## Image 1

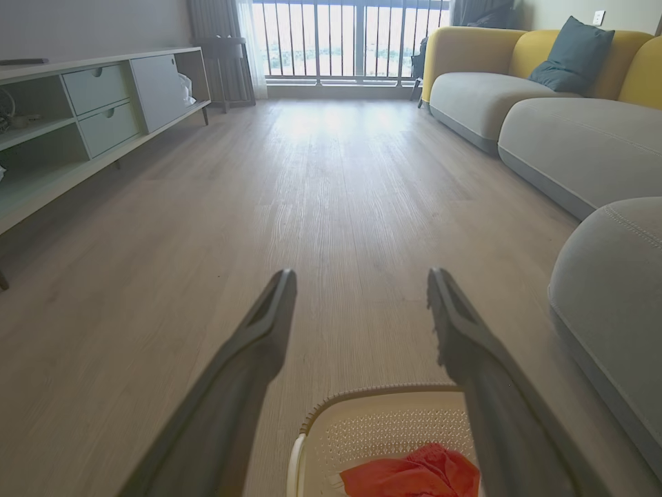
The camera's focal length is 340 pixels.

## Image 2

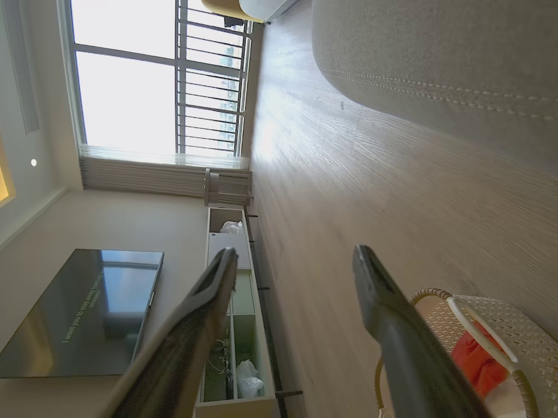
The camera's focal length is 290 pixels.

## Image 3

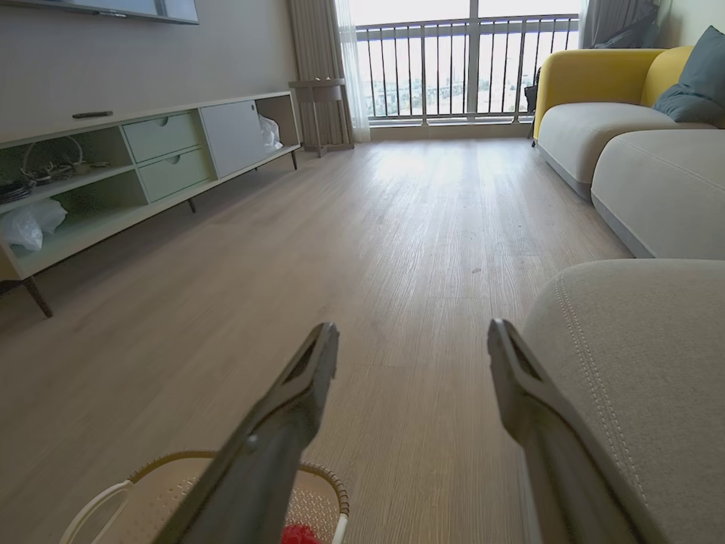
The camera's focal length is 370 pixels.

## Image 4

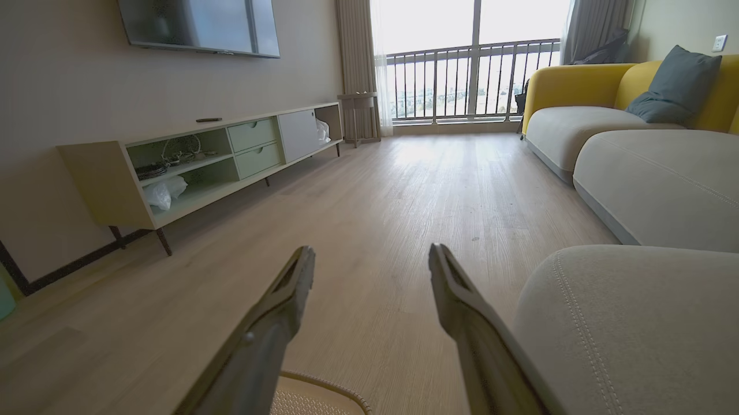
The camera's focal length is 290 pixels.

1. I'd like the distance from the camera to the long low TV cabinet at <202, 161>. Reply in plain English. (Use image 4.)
The camera's distance to the long low TV cabinet at <202, 161> comes out to 1.40 m.
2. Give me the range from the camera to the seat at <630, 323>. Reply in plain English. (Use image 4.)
Relative to the camera, the seat at <630, 323> sits at a depth of 0.30 m.
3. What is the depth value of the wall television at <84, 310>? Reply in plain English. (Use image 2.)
The estimated depth of the wall television at <84, 310> from the camera is 1.96 m.
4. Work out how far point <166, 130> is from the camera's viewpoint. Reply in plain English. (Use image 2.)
Point <166, 130> sits 3.72 m from the camera.
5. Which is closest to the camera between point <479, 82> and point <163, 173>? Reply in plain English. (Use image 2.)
Of point <163, 173> and point <479, 82>, the one nearer the lens is point <479, 82>.
